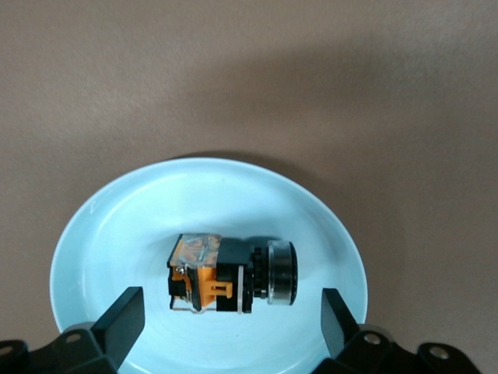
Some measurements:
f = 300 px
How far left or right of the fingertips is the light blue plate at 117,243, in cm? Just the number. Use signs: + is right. -7.0
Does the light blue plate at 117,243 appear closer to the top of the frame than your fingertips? yes
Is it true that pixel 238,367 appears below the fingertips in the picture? yes
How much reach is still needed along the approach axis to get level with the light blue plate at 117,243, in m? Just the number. 0.017
